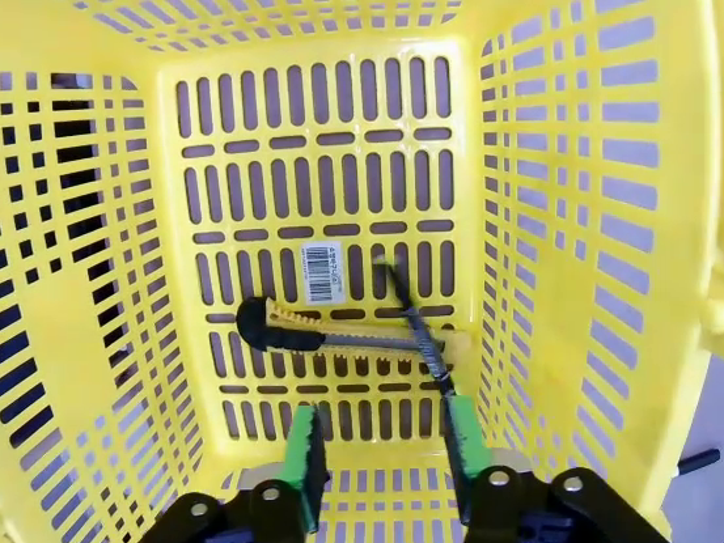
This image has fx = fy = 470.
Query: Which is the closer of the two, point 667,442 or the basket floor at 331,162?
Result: point 667,442
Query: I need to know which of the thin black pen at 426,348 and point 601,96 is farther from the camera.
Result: thin black pen at 426,348
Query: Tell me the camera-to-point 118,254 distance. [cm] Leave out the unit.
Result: 22.8
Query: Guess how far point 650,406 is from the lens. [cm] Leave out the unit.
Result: 11.7
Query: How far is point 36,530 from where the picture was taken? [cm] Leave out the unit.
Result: 14.9
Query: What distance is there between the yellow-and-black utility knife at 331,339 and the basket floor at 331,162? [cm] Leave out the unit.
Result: 10.4
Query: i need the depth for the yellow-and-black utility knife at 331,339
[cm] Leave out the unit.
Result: 28.2
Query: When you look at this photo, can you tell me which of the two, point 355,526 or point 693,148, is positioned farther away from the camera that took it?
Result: point 355,526
